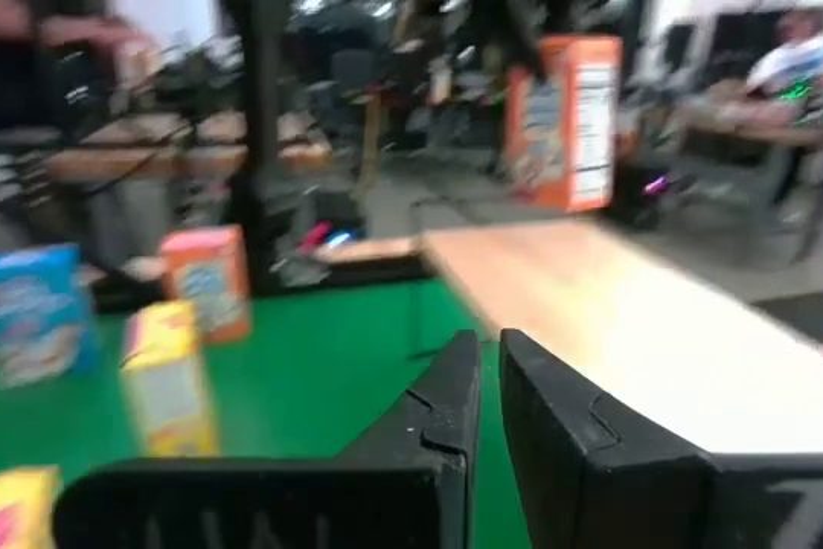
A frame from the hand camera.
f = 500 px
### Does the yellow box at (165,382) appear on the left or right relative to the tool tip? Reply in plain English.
Compared with the jaws, the yellow box at (165,382) is off to the left.

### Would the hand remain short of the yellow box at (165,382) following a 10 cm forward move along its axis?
yes

